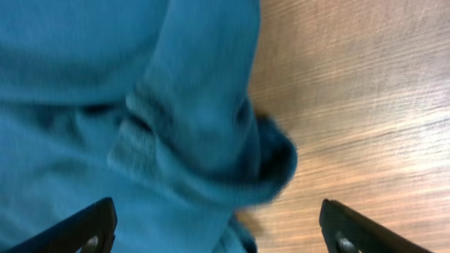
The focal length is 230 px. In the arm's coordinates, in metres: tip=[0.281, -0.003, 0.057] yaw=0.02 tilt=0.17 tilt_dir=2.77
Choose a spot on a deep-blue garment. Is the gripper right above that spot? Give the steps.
Deep-blue garment: at (130, 126)
Going straight down, the gripper lands at: (233, 166)
Gap right in the picture ≈ -0.063 m
Gap up in the picture ≈ 0.016 m
Picture right, in the arm's axes = (cos(yaw), sin(yaw)) = (cos(0.02), sin(0.02)) = (1.000, 0.020)
Picture up, in the arm's axes = (-sin(yaw), cos(yaw)) = (-0.020, 1.000)
Move = gap right · picture right + gap up · picture up = -0.063 · (1.000, 0.020) + 0.016 · (-0.020, 1.000) = (-0.063, 0.015) m
Target = tip + move = (0.281, -0.003) + (-0.063, 0.015) = (0.218, 0.012) m
Length of the move = √((-0.063)² + 0.015²) = 0.065 m
Lined up (within 0.02 m)? 0.065 ≥ 0.02, so no
